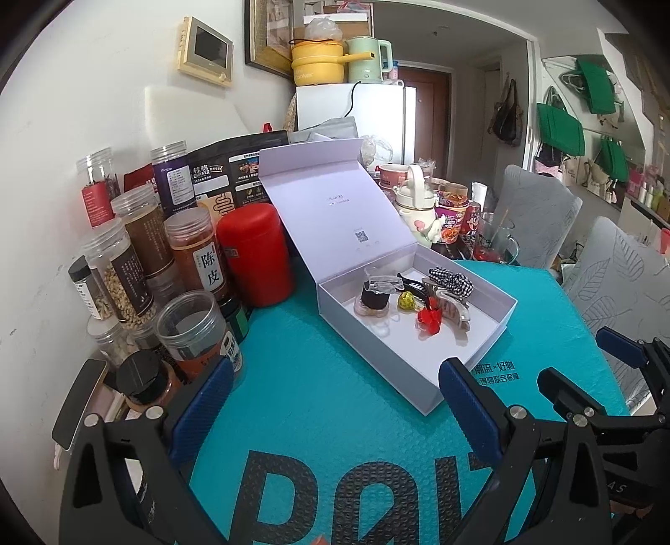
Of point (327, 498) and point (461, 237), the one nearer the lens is point (327, 498).
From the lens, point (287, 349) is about 345 millimeters away.
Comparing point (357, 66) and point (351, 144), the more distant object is point (357, 66).
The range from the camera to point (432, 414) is 252 millimeters.
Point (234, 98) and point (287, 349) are 689 millimeters apart.
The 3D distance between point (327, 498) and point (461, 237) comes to 652 millimeters.
